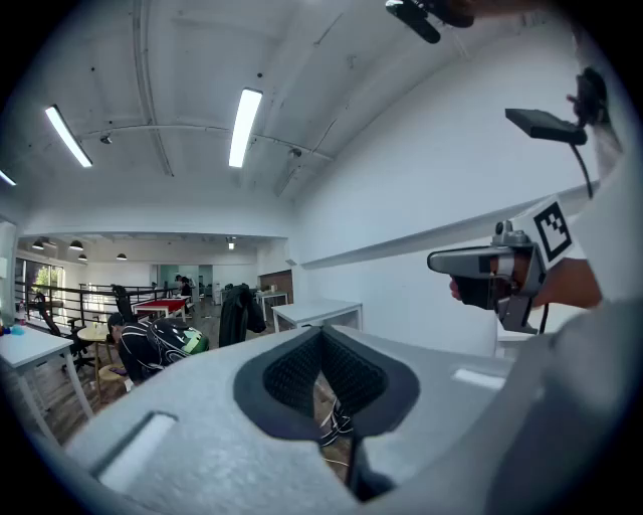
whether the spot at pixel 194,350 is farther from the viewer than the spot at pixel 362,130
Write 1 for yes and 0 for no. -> 0
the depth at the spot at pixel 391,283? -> approx. 1.65 metres
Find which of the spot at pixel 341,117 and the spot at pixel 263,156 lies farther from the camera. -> the spot at pixel 263,156
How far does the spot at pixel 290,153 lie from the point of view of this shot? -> approx. 1.87 metres
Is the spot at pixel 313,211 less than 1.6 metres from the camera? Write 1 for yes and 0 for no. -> 0
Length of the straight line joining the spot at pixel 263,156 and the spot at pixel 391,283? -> approx. 2.83 metres
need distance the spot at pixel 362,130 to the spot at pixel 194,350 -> approx. 2.90 metres
